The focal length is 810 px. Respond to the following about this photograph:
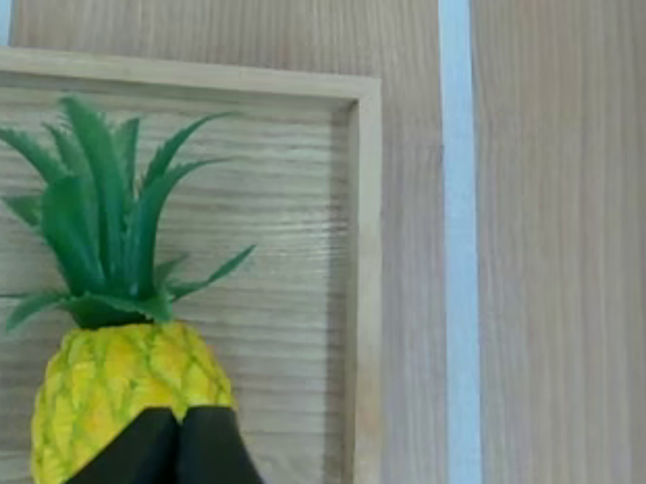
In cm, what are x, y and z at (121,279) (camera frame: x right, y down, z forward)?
(-5.3, 1.0, 20.8)

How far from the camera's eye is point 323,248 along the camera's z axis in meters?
0.270

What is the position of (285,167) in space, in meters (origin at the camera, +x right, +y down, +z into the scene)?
(-0.013, -0.025, 0.271)

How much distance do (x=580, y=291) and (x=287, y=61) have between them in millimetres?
134

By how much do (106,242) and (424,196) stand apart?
0.124m

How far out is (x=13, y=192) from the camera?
0.827ft

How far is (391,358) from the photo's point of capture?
278mm

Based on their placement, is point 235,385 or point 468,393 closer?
point 235,385

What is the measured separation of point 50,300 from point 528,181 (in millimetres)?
176

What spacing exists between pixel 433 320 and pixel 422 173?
0.052 metres

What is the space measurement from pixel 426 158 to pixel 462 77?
3.4cm

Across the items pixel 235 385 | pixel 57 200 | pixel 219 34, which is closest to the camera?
pixel 57 200

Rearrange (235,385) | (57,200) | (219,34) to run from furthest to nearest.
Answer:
1. (219,34)
2. (235,385)
3. (57,200)

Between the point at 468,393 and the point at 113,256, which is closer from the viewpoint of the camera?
the point at 113,256

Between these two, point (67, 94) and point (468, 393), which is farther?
point (468, 393)

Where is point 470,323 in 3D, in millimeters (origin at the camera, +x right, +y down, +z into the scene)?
(51, 28, 285)

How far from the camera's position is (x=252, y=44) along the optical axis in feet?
0.928

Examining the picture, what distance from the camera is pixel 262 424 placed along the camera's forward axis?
0.847ft

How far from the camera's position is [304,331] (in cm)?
26.5

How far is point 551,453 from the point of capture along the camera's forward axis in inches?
11.21

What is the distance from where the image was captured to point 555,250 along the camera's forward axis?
0.969ft

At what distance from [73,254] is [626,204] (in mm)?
202

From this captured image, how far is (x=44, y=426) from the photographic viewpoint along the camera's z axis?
20.4cm
